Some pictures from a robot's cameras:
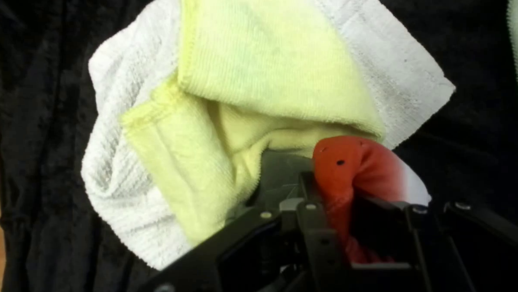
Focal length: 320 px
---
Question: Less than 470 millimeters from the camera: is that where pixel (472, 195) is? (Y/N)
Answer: Y

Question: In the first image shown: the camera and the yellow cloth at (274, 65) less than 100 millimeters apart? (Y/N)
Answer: N

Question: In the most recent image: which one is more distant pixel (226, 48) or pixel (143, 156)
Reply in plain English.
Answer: Looks like pixel (143, 156).

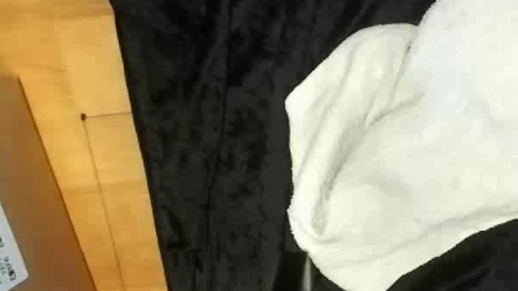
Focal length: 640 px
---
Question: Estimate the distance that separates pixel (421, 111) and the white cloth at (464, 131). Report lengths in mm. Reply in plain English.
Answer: Best guess: 34 millimeters.

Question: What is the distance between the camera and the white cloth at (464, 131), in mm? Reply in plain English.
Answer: Estimated at 439 millimeters.

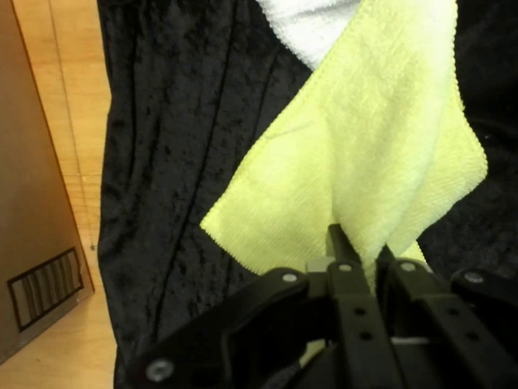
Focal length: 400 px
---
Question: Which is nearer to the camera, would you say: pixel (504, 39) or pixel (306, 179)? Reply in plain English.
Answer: Should be pixel (306, 179).

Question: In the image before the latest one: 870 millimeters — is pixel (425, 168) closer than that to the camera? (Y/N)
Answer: Y

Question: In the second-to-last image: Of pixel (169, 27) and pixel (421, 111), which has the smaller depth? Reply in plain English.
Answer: Looks like pixel (421, 111).

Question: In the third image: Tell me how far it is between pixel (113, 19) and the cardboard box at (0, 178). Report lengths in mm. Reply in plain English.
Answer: About 143 millimeters apart.

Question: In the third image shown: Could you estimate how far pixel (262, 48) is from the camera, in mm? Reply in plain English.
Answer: About 296 millimeters.

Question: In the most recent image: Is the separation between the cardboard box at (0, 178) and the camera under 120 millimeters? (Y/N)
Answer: N

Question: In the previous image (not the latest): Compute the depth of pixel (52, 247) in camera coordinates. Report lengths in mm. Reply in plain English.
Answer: I'd say 536 millimeters.

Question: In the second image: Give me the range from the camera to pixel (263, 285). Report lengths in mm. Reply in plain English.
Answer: Roughly 535 millimeters from the viewpoint.

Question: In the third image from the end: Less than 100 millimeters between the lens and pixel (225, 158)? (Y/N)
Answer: N

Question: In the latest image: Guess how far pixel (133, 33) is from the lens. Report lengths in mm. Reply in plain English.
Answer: Approximately 311 millimeters.

